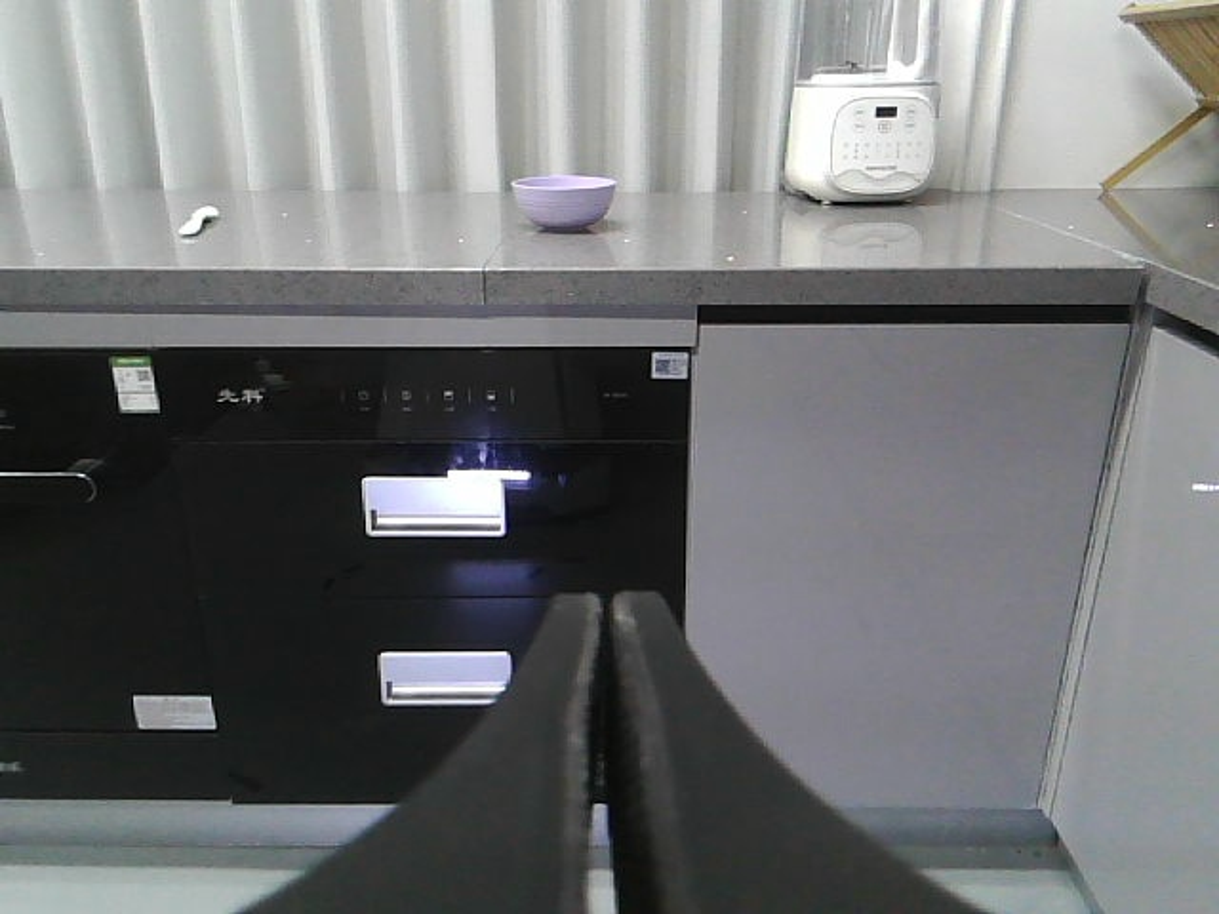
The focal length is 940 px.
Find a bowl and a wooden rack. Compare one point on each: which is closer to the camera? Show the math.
Bowl: at (557, 200), depth: about 115.0 cm
Wooden rack: at (1187, 48), depth: about 133.3 cm
Comparison: 115.0 < 133.3
Closer to the camera: bowl
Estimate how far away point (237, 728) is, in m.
1.215
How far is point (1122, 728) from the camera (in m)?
1.047
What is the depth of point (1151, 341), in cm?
97.7
